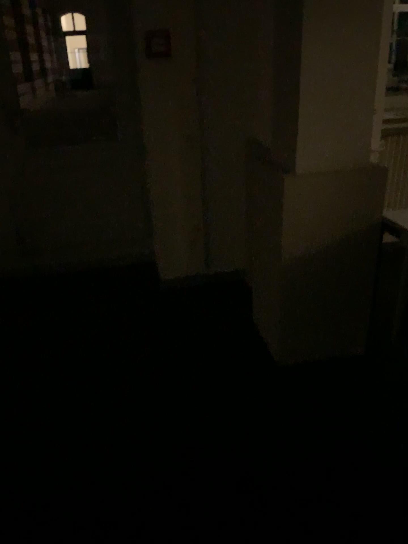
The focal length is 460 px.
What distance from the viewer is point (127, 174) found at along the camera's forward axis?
3.25 metres

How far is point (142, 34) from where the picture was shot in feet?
8.16

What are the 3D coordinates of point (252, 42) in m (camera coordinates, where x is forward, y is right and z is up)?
(2.60, 0.28, 1.28)

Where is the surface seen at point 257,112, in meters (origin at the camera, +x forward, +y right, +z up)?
(2.74, 0.32, 0.92)

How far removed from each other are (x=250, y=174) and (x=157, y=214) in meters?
0.66

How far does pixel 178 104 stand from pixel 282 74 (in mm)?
793

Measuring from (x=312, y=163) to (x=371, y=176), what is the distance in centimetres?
28

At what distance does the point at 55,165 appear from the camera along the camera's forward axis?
3164 mm

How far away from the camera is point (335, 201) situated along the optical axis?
2.01 metres

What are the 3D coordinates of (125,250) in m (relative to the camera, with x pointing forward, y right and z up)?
(3.50, -0.60, 0.12)

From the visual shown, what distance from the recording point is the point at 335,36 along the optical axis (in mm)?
1773

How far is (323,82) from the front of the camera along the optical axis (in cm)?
184

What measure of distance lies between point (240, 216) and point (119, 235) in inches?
38.5

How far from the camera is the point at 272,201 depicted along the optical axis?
7.07ft

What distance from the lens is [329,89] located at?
1851 mm

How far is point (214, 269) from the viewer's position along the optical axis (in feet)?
10.5
